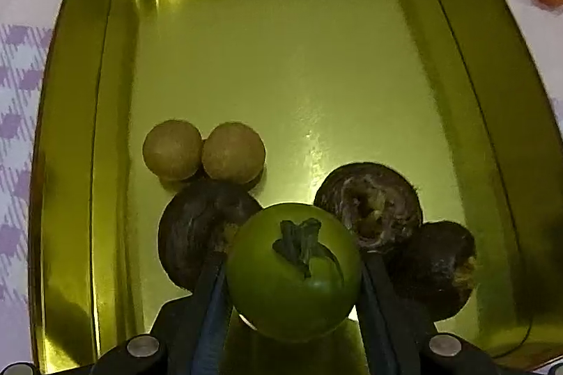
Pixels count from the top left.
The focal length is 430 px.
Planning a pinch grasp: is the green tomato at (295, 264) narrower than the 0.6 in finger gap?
No

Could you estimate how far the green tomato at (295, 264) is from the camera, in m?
0.10 m, roughly.

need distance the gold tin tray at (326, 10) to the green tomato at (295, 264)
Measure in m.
Somewhere around 0.15 m.

